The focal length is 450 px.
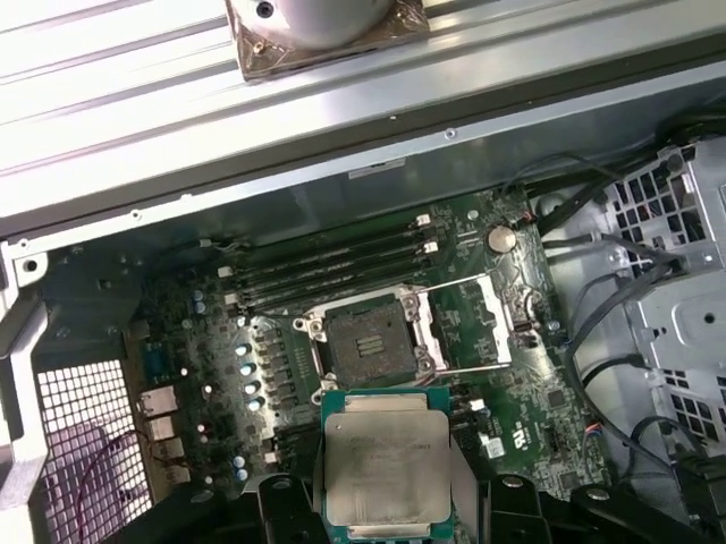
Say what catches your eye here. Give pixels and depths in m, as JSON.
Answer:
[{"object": "cpu cover", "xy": [472, 322], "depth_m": 0.331}]

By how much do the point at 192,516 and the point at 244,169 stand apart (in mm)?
135

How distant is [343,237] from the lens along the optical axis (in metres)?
0.336

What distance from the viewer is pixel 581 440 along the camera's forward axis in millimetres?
323

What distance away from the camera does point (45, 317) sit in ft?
0.672

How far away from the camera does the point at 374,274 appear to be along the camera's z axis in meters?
0.333

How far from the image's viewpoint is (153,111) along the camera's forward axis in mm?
374

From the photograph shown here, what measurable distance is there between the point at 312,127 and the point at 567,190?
210mm

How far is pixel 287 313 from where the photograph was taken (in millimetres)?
334

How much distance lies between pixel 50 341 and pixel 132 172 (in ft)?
0.635

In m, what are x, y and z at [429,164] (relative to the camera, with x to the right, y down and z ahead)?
(0.038, -0.062, 0.247)

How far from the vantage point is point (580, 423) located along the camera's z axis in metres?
0.324

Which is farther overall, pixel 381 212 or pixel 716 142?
pixel 381 212

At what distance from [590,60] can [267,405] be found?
37.1 centimetres

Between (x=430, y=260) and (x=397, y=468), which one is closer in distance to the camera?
(x=397, y=468)

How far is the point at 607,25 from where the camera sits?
362 mm

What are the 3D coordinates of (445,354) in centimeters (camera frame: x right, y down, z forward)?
(6.2, 5.6, 33.0)

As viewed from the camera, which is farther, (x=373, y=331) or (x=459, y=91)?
(x=459, y=91)
